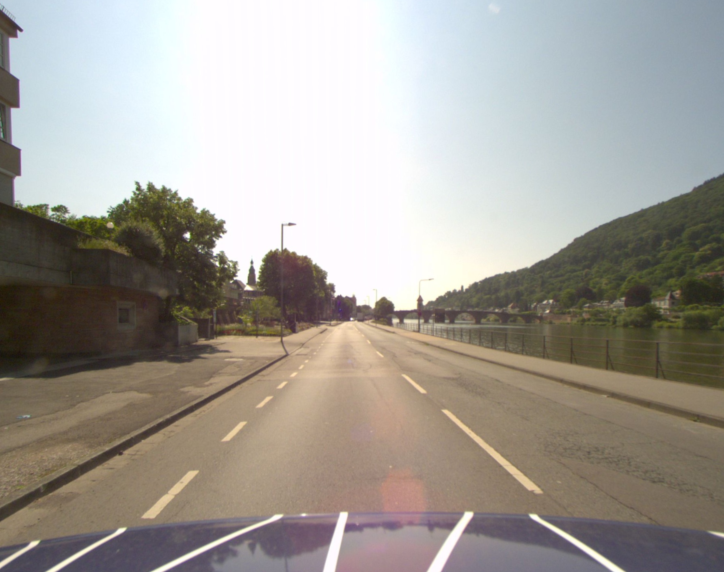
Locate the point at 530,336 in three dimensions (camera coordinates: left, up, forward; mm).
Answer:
(-8006, -2475, 17925)

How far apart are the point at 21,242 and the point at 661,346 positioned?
1803cm

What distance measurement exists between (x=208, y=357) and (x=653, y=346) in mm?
15637

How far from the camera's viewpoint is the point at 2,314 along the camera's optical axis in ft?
37.9

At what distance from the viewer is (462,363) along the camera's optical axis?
613 inches

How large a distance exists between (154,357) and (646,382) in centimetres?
1682

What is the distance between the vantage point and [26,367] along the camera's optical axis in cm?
1076

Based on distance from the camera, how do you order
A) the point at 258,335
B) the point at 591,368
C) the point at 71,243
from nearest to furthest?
1. the point at 71,243
2. the point at 591,368
3. the point at 258,335

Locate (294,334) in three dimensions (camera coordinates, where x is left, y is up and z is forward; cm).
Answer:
(656, -472, 3494)

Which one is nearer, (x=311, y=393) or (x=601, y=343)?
(x=311, y=393)

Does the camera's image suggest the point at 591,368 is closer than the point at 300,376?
No

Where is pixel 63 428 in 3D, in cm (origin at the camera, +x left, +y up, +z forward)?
(475, -225, 543)

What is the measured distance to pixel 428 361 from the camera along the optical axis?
1609 cm

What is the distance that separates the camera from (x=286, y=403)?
7.52 meters

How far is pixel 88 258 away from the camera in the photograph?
11966 millimetres

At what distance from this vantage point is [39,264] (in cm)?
1058

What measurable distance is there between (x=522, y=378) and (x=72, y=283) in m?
15.0

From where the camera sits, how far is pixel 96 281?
1192 centimetres

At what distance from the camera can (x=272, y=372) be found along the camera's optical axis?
12.8 metres

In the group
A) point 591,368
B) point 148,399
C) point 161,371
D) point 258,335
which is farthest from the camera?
point 258,335

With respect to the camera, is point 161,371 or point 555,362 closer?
point 161,371

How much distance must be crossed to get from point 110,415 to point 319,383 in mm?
5008

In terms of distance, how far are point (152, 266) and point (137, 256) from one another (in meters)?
0.66
